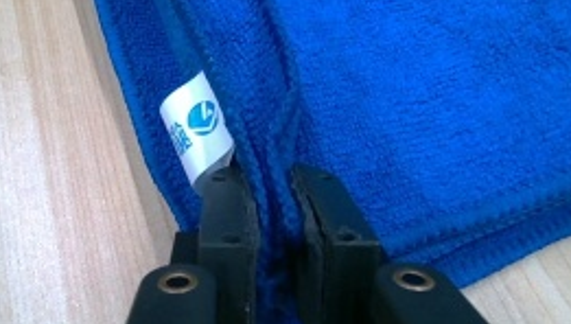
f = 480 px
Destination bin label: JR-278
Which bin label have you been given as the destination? The destination bin label is JR-278.
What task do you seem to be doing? Gripping or folding a towel.
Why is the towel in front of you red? The towel isn't red; it's blue.
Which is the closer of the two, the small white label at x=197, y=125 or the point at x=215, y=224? point at x=215, y=224
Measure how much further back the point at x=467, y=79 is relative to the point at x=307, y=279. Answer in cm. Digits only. 4.7
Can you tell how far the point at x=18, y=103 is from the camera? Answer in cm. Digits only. 12.9
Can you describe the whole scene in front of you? A blue towel with stitched edges lies on a pale, wood-grained surface. My black gripper fingers are at the bottom of the view, with a fold of the fabric between them. A small white tag with a blue logo sticks out near the left finger.
